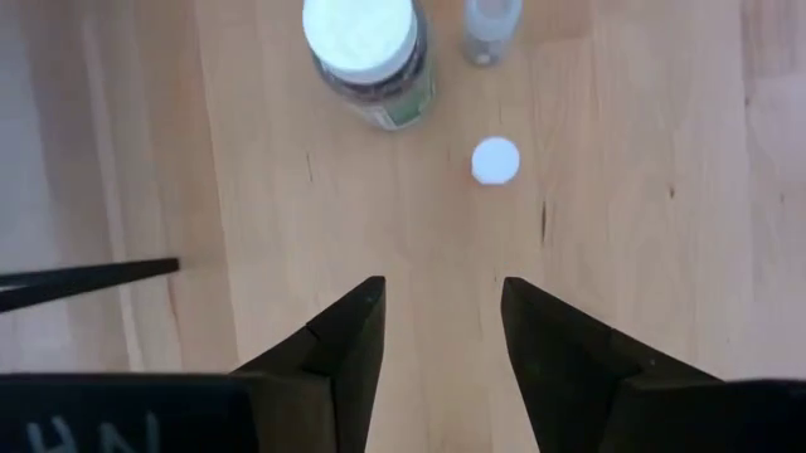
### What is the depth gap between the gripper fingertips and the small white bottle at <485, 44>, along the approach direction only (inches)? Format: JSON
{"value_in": 7}

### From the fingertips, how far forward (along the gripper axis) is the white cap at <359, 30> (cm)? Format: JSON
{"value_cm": 10}

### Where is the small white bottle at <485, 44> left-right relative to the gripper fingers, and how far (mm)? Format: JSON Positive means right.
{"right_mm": 37}

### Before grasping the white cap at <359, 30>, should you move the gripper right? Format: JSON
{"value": false}

